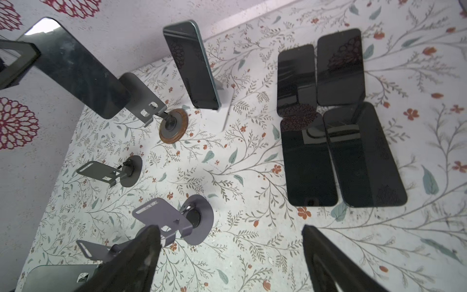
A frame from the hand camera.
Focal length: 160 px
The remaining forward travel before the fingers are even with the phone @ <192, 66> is 25.4 centimeters.
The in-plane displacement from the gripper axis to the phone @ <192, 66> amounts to 6.6 centimeters left and 6.9 centimeters up.
